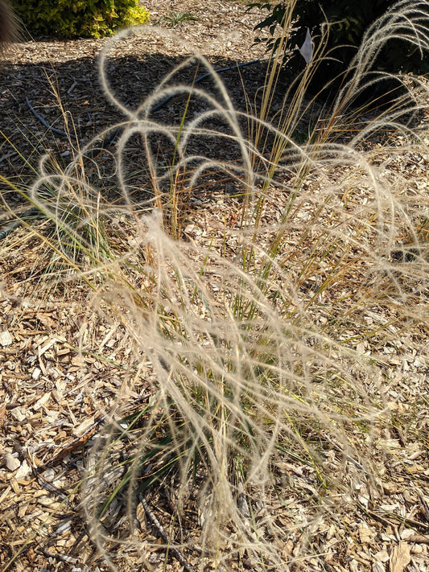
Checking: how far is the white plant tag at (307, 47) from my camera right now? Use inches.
approx. 68.6in
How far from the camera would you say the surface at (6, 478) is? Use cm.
approx. 157.1cm
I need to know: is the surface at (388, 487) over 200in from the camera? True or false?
false
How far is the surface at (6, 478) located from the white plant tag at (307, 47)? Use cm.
approx. 138.0cm
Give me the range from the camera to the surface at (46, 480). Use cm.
approx. 156.8cm
